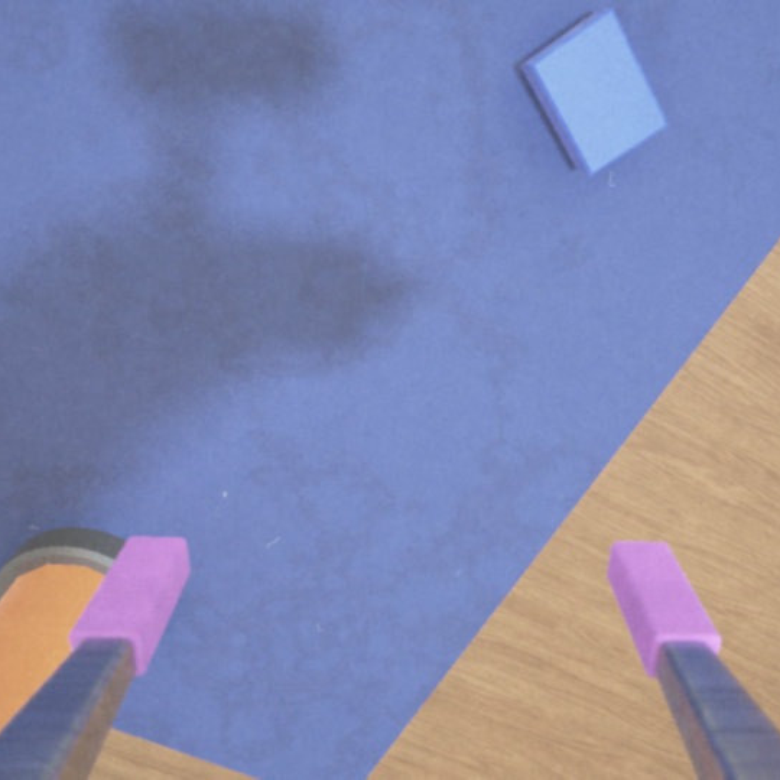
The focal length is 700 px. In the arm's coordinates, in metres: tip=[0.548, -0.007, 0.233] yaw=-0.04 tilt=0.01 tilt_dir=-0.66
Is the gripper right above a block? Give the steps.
Block: pixel (595, 93)
Spot straight below the gripper: (400, 256)
Gap right in the image ≈ 0.076 m
Gap up in the image ≈ 0.072 m
Image right, in the arm's axes = (cos(yaw), sin(yaw)) = (cos(-0.04), sin(-0.04)) = (0.999, -0.040)
Image up, in the arm's axes = (-sin(yaw), cos(yaw)) = (0.040, 0.999)
Move = gap right · image right + gap up · image up = 0.076 · (0.999, -0.040) + 0.072 · (0.040, 0.999) = (0.079, 0.069) m
Goal = tip + move = (0.548, -0.007) + (0.079, 0.069) = (0.627, 0.062) m
Distance to move = √(0.079² + 0.069²) = 0.105 m
Lined up (within 0.02 m)? 0.105 ≥ 0.02, so no
